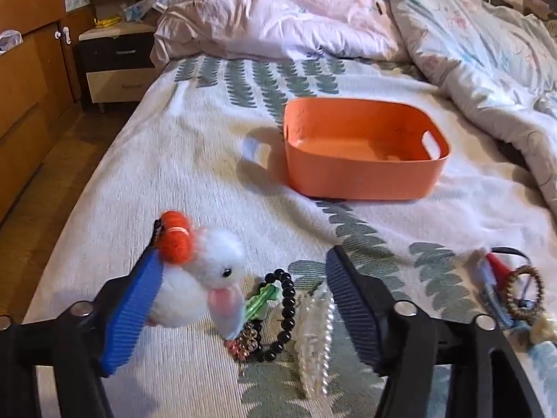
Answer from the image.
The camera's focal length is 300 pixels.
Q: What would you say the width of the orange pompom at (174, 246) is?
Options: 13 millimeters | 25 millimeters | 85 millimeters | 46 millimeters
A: 13 millimeters
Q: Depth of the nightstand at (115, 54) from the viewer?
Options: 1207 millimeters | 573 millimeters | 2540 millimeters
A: 1207 millimeters
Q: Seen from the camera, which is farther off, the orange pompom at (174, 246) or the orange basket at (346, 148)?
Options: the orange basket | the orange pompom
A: the orange basket
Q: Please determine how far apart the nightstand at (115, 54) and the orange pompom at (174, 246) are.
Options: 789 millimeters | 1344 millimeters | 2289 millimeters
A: 1344 millimeters
